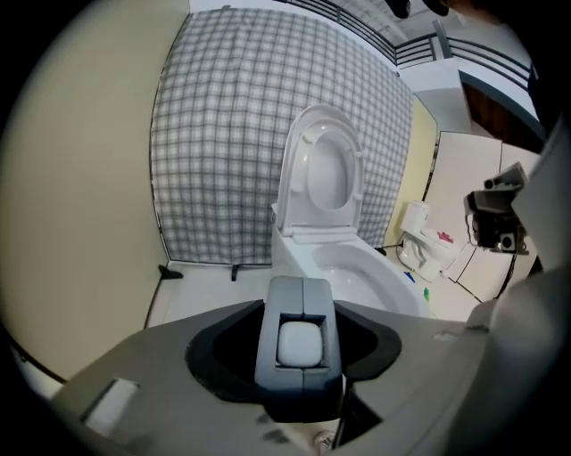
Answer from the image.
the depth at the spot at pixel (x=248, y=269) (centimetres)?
It's about 86.5 centimetres away.
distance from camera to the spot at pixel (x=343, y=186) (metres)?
Around 0.554 metres.
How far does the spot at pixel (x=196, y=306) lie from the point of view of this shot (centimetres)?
Somewhere near 56.0 centimetres.
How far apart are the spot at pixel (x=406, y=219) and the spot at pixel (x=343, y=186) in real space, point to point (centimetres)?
The distance is about 110.1 centimetres.
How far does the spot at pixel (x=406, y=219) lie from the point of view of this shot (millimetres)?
Depth: 1106 millimetres.
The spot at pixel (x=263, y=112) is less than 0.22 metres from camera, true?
no
